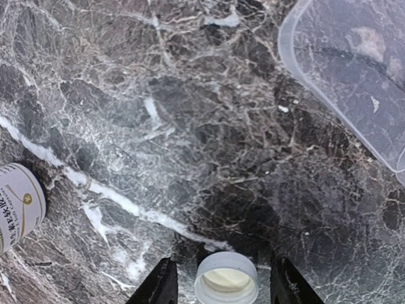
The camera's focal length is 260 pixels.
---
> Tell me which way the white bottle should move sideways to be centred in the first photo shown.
right
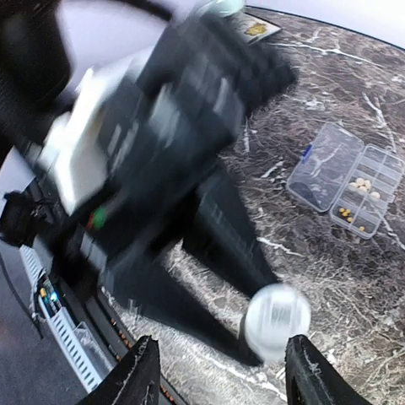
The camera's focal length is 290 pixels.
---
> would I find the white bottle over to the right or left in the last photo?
right
